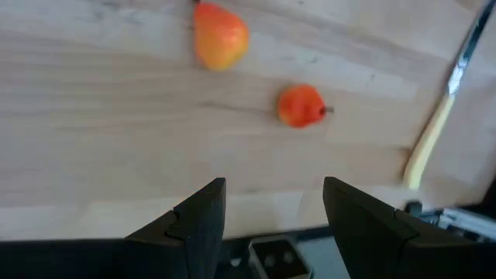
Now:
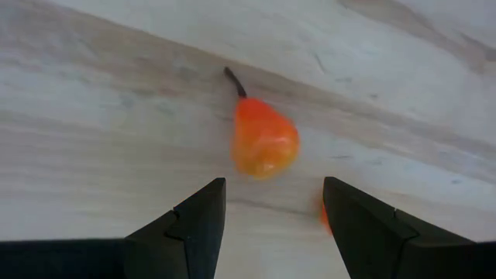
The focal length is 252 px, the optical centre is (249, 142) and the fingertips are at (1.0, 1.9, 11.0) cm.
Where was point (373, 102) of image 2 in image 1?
[301, 7]
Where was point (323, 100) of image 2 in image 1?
[261, 6]
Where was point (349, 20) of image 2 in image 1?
out of view
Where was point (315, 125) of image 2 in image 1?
[258, 27]
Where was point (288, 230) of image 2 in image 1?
[254, 130]
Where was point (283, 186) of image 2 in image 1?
[242, 86]
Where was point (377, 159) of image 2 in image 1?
[313, 58]
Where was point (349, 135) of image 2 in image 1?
[286, 36]
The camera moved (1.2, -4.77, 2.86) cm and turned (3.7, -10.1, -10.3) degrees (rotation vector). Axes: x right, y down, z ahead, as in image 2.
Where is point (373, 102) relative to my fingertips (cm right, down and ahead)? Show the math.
Same point in image 1: (301, 7)
Lens distortion: small
Corrected for the turn = (301, 7) rotated by (-3.7, 10.1, 10.3) degrees = (370, 35)
Shift in y = 35 - 102 = -67 px
Pixels from centre = 35 - 142 = -107 px
Depth = (focal length × move down - pixels from centre × move ahead) / shift = (252 × (-4.77) - (-107) × 2.86) / (-67) = (-1202.04 - (-306.02)) / (-67) = -896.02 / (-67) = 13.4 cm
Right of the camera = (x - centre x) × depth / focal length = (373 - 249) × 13.4 / 252 = 6.6 cm
Down from the camera = (y - centre y) × depth / focal length = (102 - 142) × 13.4 / 252 = -2.1 cm
From the fingertips = (right, down, depth) - fingertips = (6.6, -2.1, 13.4) - (1.0, 1.9, 11.0) = (5.6, -4.0, 2.4) cm
Between the fingers? no
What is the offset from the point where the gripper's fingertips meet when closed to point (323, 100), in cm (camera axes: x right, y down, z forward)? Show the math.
Same point in image 1: (261, 6)
Lens distortion: small
Corrected for the turn = (261, 6) rotated by (-3.7, 10.1, 10.3) degrees = (328, 31)
Shift in y = 31 - 100 = -69 px
Pixels from centre = 31 - 142 = -111 px
Depth = (focal length × move down - pixels from centre × move ahead) / shift = (252 × (-4.77) - (-111) × 2.86) / (-69) = (-1202.04 - (-317.46)) / (-69) = -884.58 / (-69) = 12.8 cm
Right of the camera = (x - centre x) × depth / focal length = (323 - 249) × 12.8 / 252 = 3.8 cm
Down from the camera = (y - centre y) × depth / focal length = (100 - 142) × 12.8 / 252 = -2.1 cm
From the fingertips = (right, down, depth) - fingertips = (3.8, -2.1, 12.8) - (1.0, 1.9, 11.0) = (2.8, -4.0, 1.8) cm
Between the fingers? no
